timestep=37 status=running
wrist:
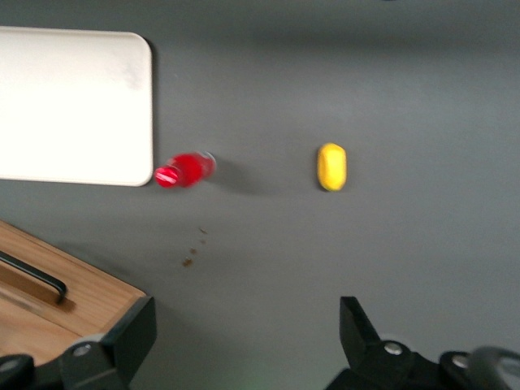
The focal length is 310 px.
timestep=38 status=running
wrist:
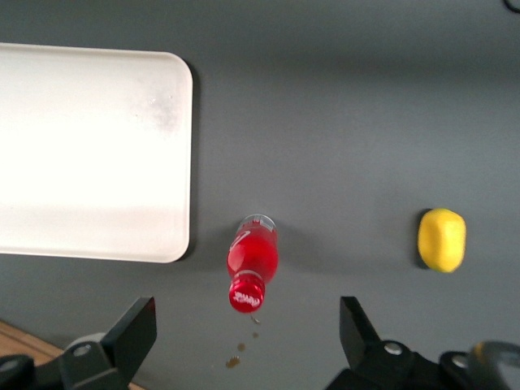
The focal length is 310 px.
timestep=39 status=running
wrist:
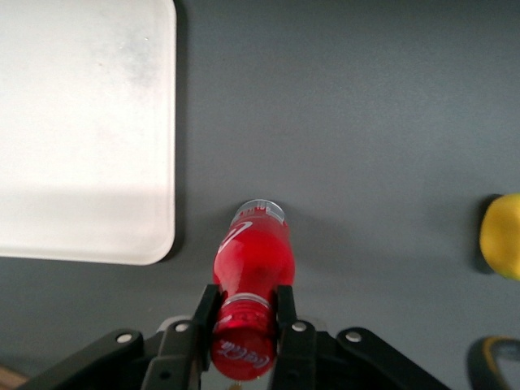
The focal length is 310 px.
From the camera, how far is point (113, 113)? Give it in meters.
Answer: Around 0.30m.
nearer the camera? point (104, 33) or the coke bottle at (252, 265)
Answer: The coke bottle at (252, 265) is the nearer one.
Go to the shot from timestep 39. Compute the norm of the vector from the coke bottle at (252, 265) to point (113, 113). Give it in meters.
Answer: Best guess: 0.22m.
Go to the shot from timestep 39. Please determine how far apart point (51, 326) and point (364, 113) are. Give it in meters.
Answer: Somewhere around 0.40m.
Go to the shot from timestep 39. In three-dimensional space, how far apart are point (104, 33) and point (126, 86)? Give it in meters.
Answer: Roughly 0.05m in a straight line.
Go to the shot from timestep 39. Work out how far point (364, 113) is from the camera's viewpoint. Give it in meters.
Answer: Somewhere near 0.29m.
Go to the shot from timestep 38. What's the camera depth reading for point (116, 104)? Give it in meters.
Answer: Point (116, 104) sits about 0.40m away.
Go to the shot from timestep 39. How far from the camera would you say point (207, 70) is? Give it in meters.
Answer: I'd say 0.29m.
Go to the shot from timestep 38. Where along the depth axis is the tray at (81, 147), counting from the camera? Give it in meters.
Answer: Around 0.40m.
